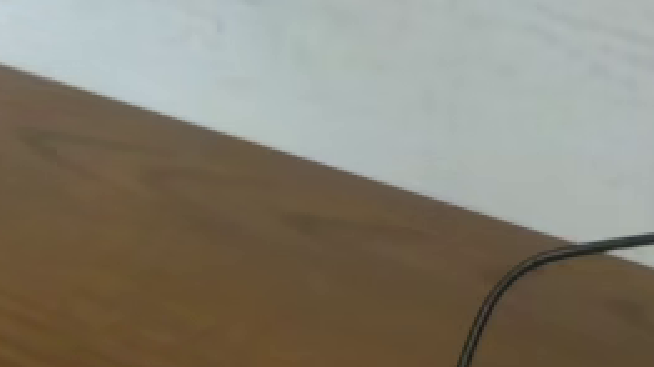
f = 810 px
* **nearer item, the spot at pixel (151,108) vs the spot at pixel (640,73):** the spot at pixel (640,73)
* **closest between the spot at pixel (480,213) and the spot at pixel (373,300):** the spot at pixel (373,300)
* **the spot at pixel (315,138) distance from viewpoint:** 63.4 centimeters
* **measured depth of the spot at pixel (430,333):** 44.0 centimeters
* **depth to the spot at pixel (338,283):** 47.1 centimeters
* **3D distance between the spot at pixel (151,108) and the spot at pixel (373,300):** 29.1 centimeters
